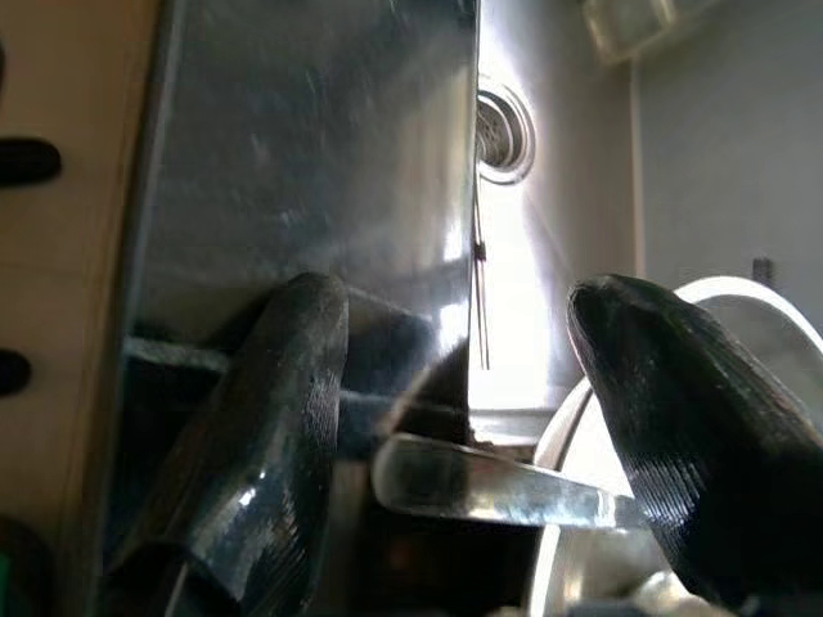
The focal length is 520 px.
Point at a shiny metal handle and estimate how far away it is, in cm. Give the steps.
Location: (489, 483)
Edge pixels: (506, 524), (514, 461)
Apparent size = sqrt((514 - 506)^2 + (524 - 461)^2) = 64 px
Actual size: about 1.3 cm
Distance from the camera = focal length * actual size / apparent size = 520 * 1.3 / 64 = 10.6 cm
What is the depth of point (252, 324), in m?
0.093
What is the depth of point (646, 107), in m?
0.584
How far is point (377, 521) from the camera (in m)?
0.106
